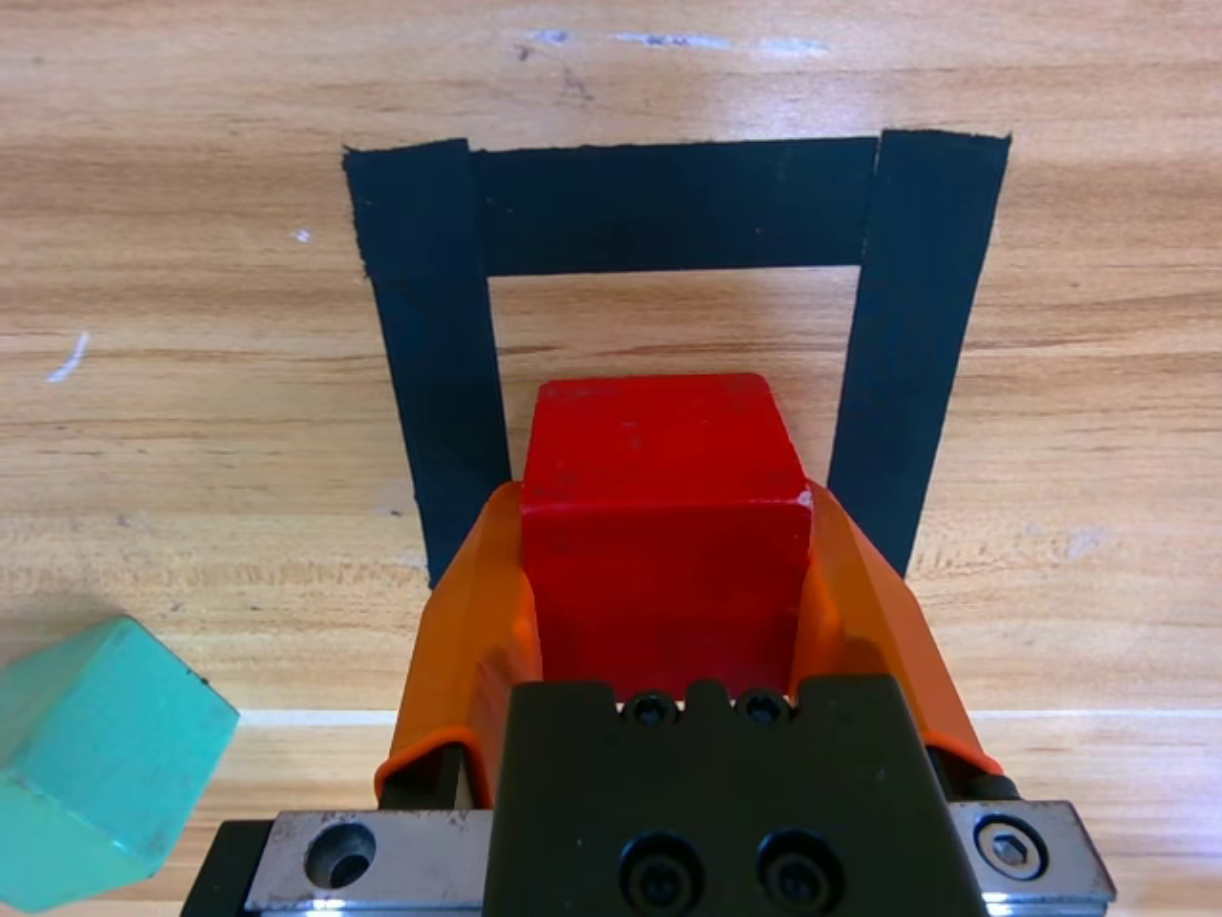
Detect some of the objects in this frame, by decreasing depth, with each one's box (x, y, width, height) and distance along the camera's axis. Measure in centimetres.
- green block: [0, 617, 239, 294]; 15.5 cm
- black tape: [346, 141, 164, 444]; 12.1 cm
- black tape: [474, 138, 404, 137]; 11.9 cm
- black tape: [829, 132, 181, 443]; 11.8 cm

